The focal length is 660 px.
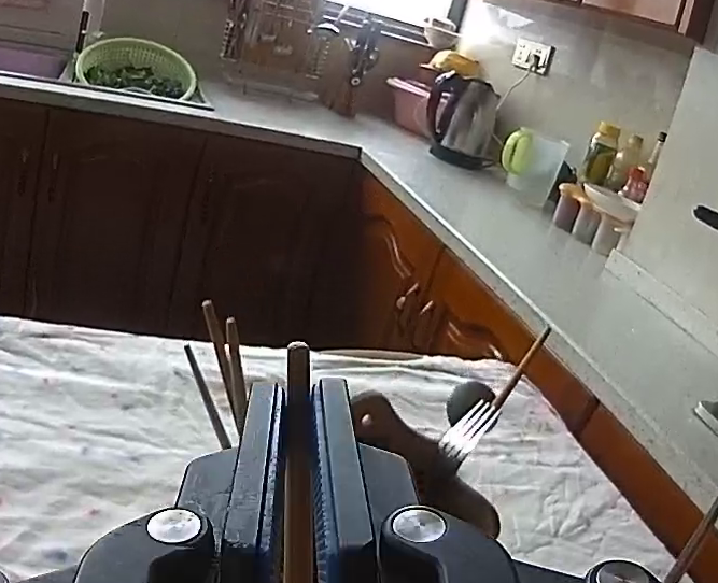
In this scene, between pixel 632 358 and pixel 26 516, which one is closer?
pixel 26 516

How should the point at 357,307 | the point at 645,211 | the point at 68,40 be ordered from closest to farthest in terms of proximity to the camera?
the point at 645,211, the point at 357,307, the point at 68,40

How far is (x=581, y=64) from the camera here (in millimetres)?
1657

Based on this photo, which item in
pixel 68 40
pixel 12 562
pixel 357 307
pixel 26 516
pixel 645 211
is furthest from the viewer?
pixel 68 40

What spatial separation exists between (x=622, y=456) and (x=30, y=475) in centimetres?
63.7

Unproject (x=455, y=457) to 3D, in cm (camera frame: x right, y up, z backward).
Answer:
(6.0, -10.2, -39.6)

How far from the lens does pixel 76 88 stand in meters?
1.320

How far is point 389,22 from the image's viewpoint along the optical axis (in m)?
2.130

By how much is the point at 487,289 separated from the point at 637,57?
850 millimetres

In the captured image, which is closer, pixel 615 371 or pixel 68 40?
pixel 615 371

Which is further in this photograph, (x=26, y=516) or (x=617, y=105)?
(x=617, y=105)

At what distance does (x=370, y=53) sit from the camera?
5.855 ft

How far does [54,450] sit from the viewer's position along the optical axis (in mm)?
476

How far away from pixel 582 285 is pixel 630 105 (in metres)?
0.657

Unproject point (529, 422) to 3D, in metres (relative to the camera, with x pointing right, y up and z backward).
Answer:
(0.197, -0.152, -0.740)

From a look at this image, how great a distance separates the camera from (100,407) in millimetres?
543

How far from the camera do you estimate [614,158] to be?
146.6 cm

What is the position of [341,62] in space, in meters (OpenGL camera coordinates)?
(-0.042, 0.645, -1.806)

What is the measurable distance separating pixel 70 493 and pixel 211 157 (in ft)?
3.586

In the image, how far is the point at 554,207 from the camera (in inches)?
60.76

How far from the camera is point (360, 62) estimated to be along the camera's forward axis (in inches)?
70.71

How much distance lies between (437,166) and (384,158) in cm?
16.0

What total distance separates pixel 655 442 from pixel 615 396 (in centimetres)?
8.6
